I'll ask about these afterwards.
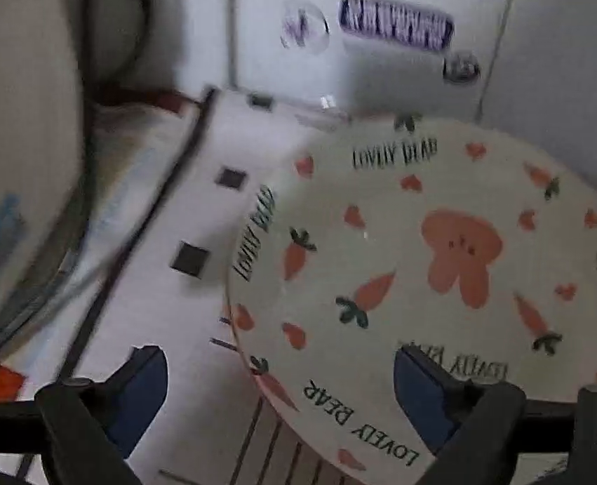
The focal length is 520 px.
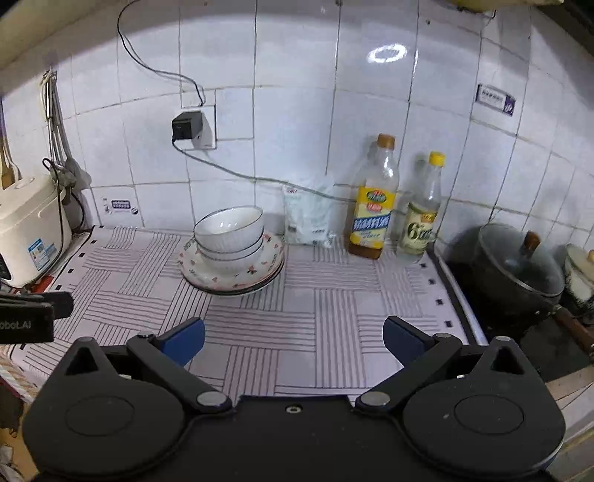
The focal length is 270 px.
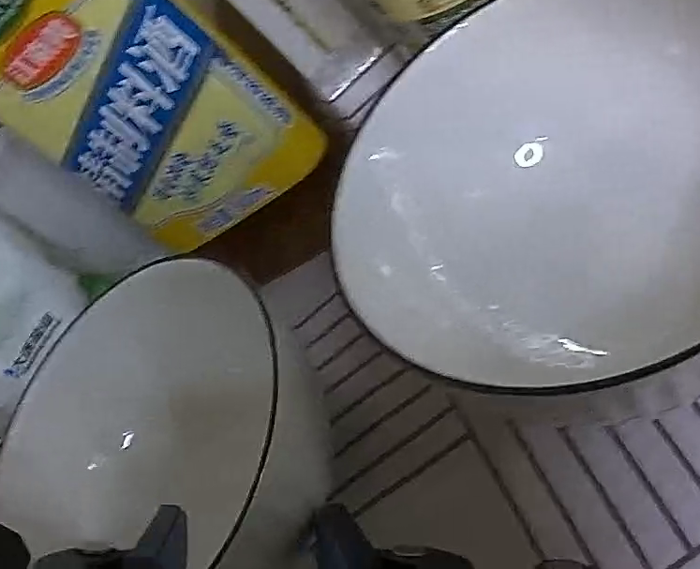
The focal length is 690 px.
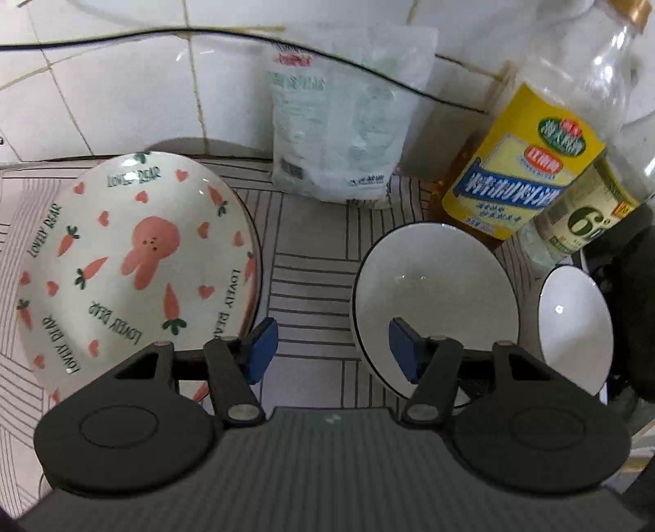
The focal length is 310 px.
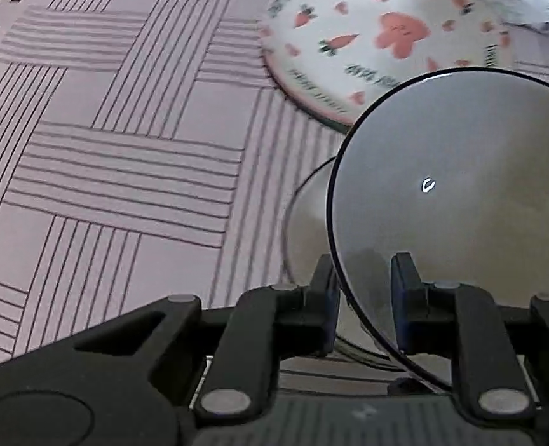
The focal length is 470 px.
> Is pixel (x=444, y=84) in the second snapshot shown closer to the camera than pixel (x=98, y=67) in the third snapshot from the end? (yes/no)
No
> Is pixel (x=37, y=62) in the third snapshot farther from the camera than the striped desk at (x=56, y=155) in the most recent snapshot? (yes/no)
No
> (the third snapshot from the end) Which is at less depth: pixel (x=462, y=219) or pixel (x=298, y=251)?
Pixel (x=462, y=219)
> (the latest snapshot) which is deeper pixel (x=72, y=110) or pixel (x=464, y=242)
Pixel (x=72, y=110)
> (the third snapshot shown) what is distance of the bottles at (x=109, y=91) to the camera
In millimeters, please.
Roughly 194 mm
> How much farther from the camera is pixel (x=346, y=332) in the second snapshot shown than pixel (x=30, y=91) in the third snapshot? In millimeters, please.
243 mm
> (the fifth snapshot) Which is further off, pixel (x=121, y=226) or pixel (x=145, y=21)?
Pixel (x=145, y=21)
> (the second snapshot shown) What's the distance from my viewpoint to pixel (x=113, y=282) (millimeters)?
Roughly 484 mm
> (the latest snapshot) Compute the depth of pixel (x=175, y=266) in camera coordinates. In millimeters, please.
Roughly 299 mm
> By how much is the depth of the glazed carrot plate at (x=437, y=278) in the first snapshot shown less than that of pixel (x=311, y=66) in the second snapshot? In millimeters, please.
173 mm
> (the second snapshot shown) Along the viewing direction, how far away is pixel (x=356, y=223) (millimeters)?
Roughly 551 mm
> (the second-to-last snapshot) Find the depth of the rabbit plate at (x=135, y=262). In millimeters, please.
Roughly 189 mm
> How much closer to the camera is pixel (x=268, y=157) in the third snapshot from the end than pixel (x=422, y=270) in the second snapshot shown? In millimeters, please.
342 mm
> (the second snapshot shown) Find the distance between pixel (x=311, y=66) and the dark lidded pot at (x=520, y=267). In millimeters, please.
Roughly 597 mm
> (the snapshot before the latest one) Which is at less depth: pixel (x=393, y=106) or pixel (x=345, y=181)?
Pixel (x=393, y=106)
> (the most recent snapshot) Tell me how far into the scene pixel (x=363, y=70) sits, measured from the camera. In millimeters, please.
Roughly 339 mm
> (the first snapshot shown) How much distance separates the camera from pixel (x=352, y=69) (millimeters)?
Roughly 277 mm
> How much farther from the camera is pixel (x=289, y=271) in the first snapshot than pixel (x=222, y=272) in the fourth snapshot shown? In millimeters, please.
44 mm
